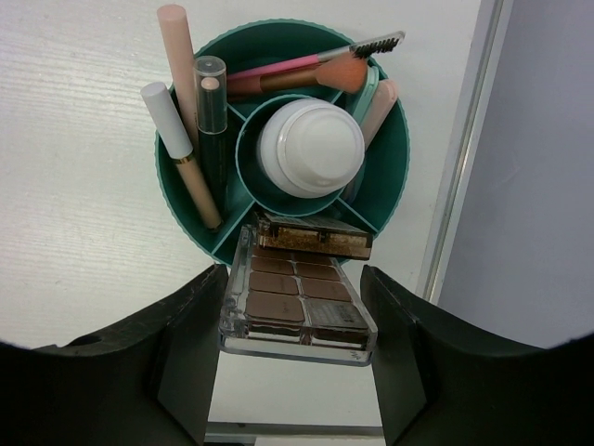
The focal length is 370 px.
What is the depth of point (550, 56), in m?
0.31
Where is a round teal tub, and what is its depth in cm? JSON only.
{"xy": [394, 177], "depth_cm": 23.2}
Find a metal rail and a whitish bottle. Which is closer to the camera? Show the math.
Metal rail: pixel (459, 185), depth ~ 34.8 cm
Whitish bottle: pixel (309, 147), depth ~ 13.1 cm
Depths: 13.1 < 34.8
Closer: whitish bottle
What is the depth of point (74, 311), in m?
0.30
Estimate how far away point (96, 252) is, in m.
0.29
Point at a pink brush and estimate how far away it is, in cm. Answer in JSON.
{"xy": [307, 70], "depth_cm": 21.2}
